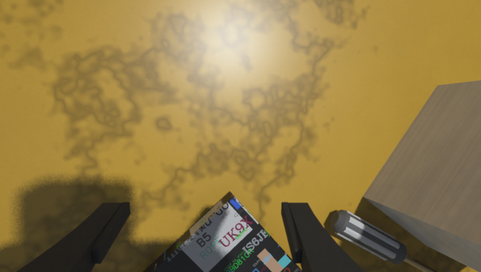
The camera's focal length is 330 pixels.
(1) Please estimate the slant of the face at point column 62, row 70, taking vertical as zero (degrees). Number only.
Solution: 90
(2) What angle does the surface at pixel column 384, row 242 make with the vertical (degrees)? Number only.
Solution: 82
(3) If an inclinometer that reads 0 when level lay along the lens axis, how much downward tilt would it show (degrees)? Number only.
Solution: 77
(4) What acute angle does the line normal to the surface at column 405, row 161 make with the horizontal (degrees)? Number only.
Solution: 0
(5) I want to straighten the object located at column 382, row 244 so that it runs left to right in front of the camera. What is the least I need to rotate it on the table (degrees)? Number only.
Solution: 30
